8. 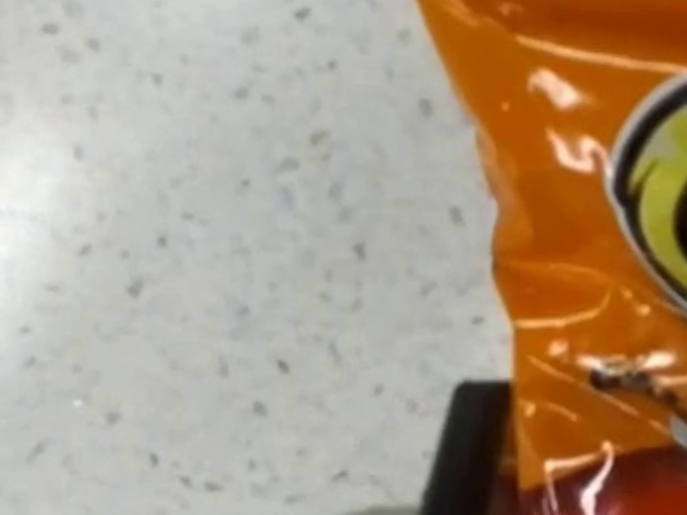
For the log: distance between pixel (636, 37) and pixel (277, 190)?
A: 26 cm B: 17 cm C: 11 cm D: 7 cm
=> D
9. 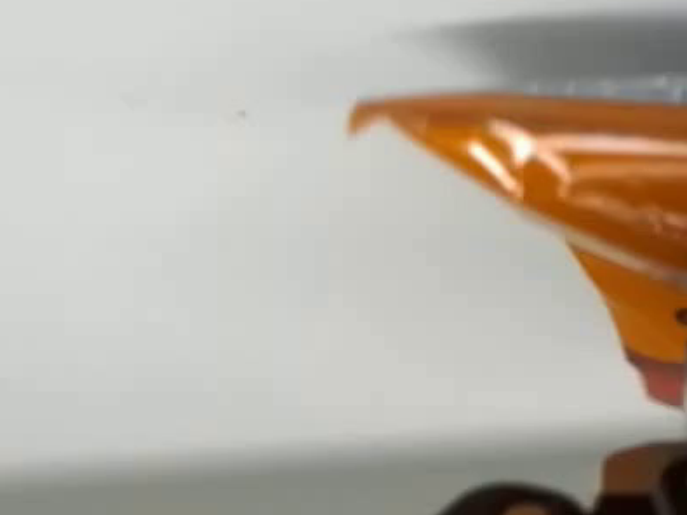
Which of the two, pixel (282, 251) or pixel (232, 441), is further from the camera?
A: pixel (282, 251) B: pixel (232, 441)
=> B
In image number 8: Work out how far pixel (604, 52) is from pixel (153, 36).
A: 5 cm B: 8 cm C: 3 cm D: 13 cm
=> B
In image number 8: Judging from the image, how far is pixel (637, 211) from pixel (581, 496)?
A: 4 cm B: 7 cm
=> A
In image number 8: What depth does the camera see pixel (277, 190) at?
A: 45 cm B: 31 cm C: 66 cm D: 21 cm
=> D
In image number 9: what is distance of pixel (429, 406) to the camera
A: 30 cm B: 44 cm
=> A
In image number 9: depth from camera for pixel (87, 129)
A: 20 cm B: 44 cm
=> A
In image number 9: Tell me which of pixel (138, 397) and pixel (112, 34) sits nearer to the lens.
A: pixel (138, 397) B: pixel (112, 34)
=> B
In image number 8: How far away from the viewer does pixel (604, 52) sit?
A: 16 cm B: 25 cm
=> A
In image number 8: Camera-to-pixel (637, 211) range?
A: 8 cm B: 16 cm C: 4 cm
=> B
